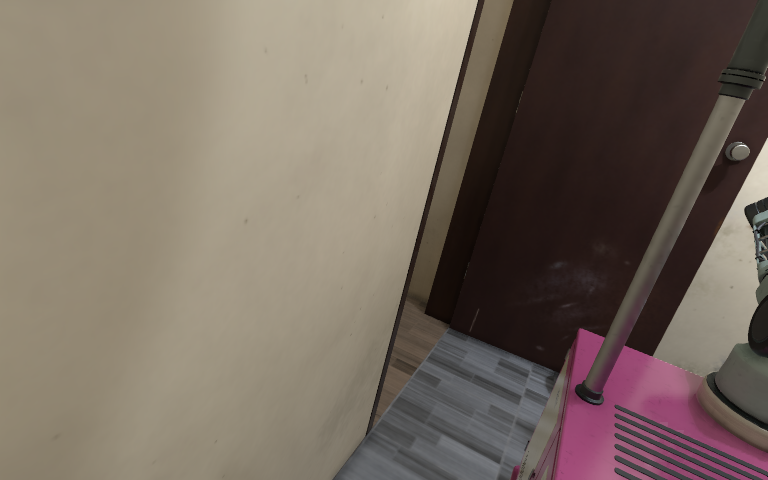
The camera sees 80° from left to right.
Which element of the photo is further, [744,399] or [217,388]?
[744,399]

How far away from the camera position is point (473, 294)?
6.712 ft

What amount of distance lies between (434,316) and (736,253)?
1.224 meters

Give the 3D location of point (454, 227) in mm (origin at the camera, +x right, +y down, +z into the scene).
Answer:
(316, -56, 2045)

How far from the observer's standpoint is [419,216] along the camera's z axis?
3.761 feet

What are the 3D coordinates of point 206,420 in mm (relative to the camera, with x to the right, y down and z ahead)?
(-238, 243, 613)

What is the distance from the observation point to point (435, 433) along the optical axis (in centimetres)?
152.1

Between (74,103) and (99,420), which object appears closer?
(74,103)

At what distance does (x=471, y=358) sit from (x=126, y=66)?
1832 mm

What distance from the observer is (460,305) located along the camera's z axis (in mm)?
2086

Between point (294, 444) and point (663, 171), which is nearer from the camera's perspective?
point (294, 444)

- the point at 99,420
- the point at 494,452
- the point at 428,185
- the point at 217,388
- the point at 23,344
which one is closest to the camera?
the point at 23,344

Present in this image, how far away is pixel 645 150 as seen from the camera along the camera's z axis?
5.364ft

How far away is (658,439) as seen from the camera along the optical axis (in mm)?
769

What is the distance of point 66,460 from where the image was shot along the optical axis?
42.7cm

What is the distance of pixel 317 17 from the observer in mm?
527

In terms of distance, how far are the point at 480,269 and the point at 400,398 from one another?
26.59 inches

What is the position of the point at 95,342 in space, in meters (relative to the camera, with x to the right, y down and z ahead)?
(-0.259, 0.092, 0.410)

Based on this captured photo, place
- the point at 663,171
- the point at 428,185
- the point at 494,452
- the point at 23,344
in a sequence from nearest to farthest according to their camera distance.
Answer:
the point at 23,344 → the point at 428,185 → the point at 494,452 → the point at 663,171

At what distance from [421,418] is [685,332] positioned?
1144 millimetres

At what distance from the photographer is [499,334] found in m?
2.050

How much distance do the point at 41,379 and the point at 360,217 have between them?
536 millimetres

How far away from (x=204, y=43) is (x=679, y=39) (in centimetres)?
166.2
